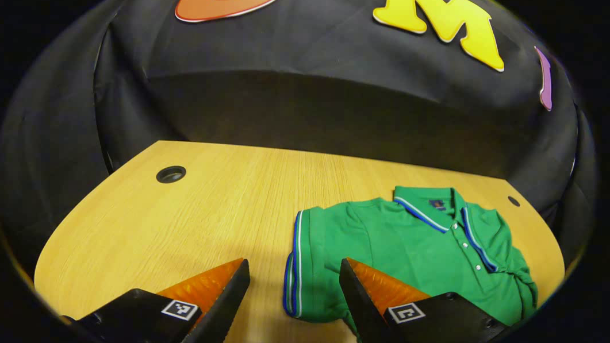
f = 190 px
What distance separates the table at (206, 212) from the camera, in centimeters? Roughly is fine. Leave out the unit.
20
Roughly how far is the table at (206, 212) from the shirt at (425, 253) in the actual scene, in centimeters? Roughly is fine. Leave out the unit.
27
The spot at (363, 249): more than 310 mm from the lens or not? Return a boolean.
false
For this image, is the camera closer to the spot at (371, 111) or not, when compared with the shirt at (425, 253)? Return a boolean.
false
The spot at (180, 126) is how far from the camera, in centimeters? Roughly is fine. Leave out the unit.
32
